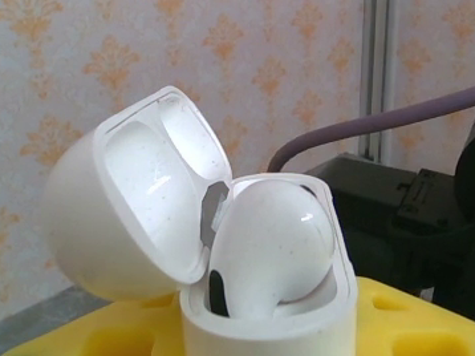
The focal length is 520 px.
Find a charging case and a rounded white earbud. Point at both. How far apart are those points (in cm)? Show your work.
Charging case: pixel (137, 197), depth ≈ 5.6 cm
Rounded white earbud: pixel (272, 245), depth ≈ 6.0 cm
Offset across the image ≈ 1.6 cm
Depth offset = 6.0 − 5.6 = 0.4 cm
Straight-line distance = √(offset across the image² + depth offset²) = √(1.6² + 0.4²) = 1.6 cm
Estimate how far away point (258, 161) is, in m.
0.697
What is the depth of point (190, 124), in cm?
9.3
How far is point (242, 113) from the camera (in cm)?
65.6
